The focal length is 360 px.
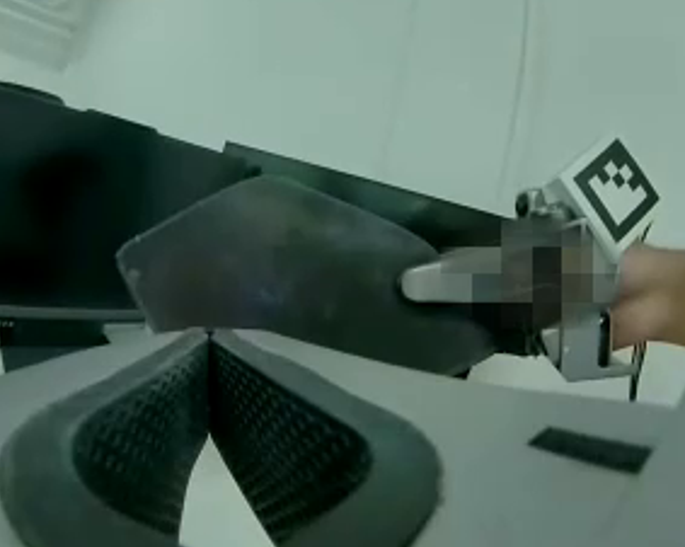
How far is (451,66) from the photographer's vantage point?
31.41 inches

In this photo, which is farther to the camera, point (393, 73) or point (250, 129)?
point (250, 129)

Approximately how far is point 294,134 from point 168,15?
1.282 meters

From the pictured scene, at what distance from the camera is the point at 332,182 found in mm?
735

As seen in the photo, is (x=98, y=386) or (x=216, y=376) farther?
(x=216, y=376)

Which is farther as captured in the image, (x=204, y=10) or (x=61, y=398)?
(x=204, y=10)

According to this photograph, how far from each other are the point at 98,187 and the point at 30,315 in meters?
0.224

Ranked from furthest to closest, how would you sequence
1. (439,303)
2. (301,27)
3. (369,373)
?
1. (301,27)
2. (439,303)
3. (369,373)

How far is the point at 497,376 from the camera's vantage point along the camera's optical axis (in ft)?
2.637

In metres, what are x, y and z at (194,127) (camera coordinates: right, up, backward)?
(-0.575, 0.577, -1.303)

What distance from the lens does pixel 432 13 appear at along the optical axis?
0.803 m

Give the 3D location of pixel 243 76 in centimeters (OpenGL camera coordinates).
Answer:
(-32.7, 70.4, -115.4)

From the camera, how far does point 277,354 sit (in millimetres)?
97

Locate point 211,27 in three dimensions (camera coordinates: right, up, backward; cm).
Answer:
(-51.0, 105.0, -126.1)

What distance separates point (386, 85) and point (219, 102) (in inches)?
27.31

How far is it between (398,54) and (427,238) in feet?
1.619

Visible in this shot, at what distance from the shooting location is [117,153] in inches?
17.67

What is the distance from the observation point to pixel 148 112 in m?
1.504

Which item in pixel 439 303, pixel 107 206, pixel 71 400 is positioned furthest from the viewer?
pixel 107 206

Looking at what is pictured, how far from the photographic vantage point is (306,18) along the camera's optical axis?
0.998 metres

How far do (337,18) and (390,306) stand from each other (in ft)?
3.348

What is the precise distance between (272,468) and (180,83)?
5.557 feet

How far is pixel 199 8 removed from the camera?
1.312 metres
